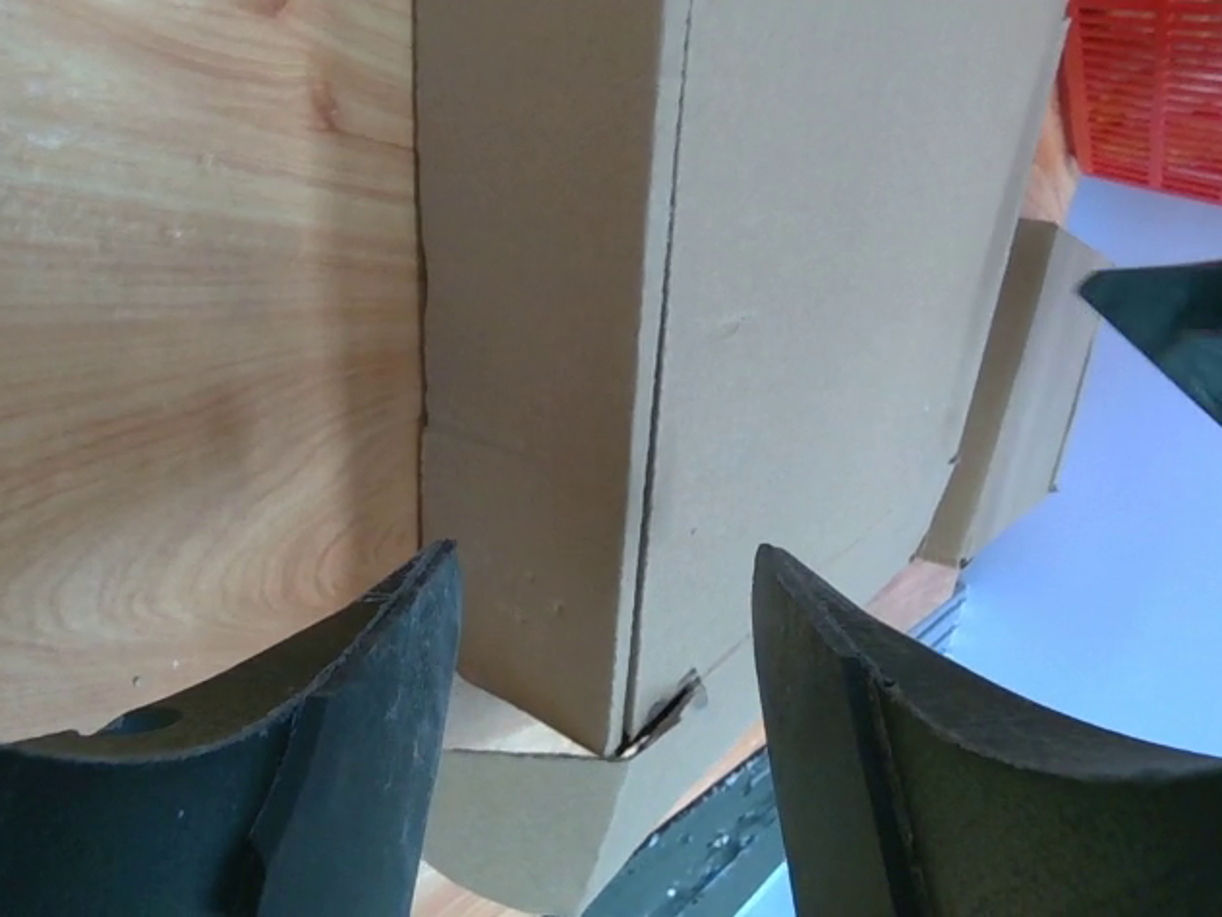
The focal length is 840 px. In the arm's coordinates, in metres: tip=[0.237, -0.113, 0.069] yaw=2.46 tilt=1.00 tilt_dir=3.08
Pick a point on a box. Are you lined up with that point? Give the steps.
Box: at (726, 163)
Going straight down, the gripper lands at: (374, 467)
Gap right in the image ≈ 0.037 m
Gap up in the image ≈ 0.066 m
Image right, in the arm's axes = (cos(yaw), sin(yaw)) = (cos(2.46), sin(2.46)) = (-0.777, 0.630)
Image up, in the arm's axes = (-sin(yaw), cos(yaw)) = (-0.630, -0.777)
Move = gap right × image right + gap up × image up = 0.037 × (-0.777, 0.630) + 0.066 × (-0.630, -0.777) = (-0.070, -0.028) m
New position = tip + move = (0.237, -0.113) + (-0.070, -0.028) = (0.167, -0.141) m
Distance to move = √((-0.070)² + (-0.028)²) = 0.075 m
Lined up (within 0.02 m)? 0.075 ≥ 0.02, so no
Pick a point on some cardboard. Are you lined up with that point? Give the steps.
Cardboard: at (1027, 393)
Going straight down, the gripper lands at: (374, 467)
Gap right in the image ≈ 0.403 m
Gap up in the image ≈ -0.065 m, ignoring height (the point only appears above the landing spot because of the viewpoint)
Image right, in the arm's axes = (cos(yaw), sin(yaw)) = (cos(2.46), sin(2.46)) = (-0.777, 0.630)
Image up, in the arm's axes = (-sin(yaw), cos(yaw)) = (-0.630, -0.777)
Move = gap right × image right + gap up × image up = 0.403 × (-0.777, 0.630) + (-0.065) × (-0.630, -0.777) = (-0.272, 0.304) m
New position = tip + move = (0.237, -0.113) + (-0.272, 0.304) = (-0.035, 0.191) m
Distance to move = √((-0.272)² + 0.304²) = 0.408 m
Lined up (within 0.02 m)? 0.408 ≥ 0.02, so no
